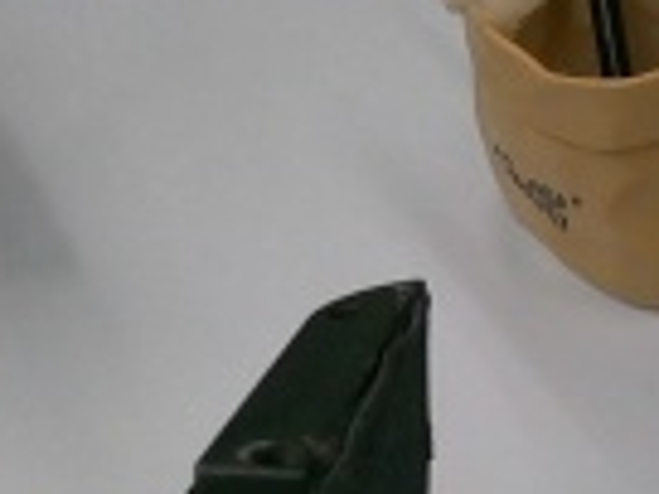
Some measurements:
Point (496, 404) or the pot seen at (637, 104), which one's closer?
The pot seen at (637, 104).
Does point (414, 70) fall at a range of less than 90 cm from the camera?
Yep.
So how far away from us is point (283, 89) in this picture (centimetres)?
38.4 cm.
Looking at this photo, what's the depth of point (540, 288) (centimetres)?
28.1 cm.
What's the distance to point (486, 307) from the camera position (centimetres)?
28.4 cm.
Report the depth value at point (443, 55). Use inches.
14.4 in.
